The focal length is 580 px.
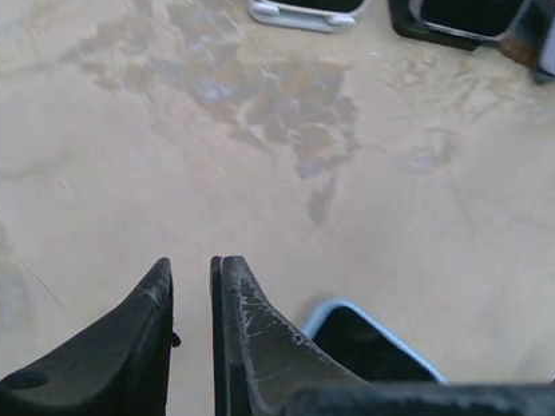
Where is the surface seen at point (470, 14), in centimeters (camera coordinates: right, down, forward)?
(12.7, -12.9, 38.3)

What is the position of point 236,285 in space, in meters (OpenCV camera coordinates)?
(-0.009, 0.016, 0.122)

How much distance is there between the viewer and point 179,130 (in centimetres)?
31.1

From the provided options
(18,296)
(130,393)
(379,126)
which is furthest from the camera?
(379,126)

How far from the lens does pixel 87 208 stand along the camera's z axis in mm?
276

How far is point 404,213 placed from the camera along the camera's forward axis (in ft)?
1.107

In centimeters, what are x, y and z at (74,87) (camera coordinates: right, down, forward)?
(-11.0, -6.5, 30.1)

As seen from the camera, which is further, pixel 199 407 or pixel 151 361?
pixel 199 407

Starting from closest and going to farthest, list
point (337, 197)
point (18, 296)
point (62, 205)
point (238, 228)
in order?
point (18, 296), point (62, 205), point (238, 228), point (337, 197)

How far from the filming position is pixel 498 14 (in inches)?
15.19

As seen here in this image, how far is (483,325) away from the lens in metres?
0.323

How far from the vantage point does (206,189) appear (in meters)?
0.302

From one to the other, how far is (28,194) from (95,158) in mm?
38

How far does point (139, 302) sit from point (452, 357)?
0.237 metres

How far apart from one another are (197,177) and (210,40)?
96 mm

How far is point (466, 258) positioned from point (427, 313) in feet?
0.150

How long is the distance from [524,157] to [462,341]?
5.67 inches

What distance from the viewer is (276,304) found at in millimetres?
288

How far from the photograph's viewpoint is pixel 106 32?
322 millimetres

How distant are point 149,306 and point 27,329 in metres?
0.164

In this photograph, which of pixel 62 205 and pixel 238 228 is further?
pixel 238 228

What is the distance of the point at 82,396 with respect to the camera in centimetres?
6.2

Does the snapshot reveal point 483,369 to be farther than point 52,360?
Yes
